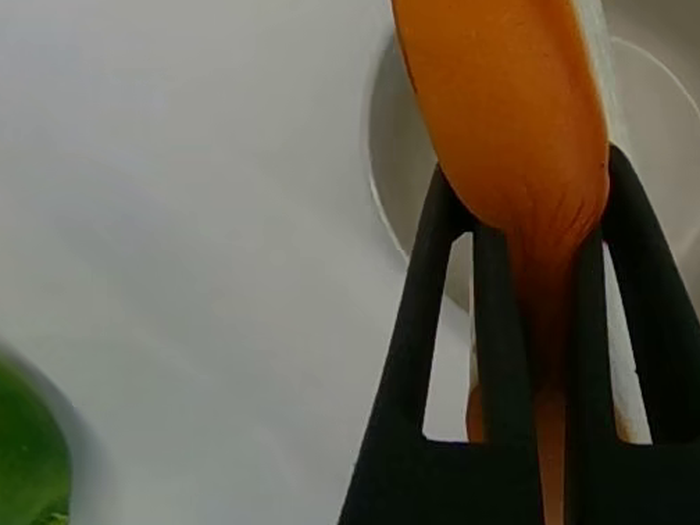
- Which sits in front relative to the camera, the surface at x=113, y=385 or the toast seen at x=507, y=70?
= toast seen at x=507, y=70
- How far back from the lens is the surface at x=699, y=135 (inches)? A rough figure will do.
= 10
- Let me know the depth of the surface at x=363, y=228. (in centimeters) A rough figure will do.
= 29
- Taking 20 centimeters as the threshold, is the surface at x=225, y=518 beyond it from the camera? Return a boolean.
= true
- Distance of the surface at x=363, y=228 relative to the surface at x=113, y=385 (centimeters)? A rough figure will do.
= 9
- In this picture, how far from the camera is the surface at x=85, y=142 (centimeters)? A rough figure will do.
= 31
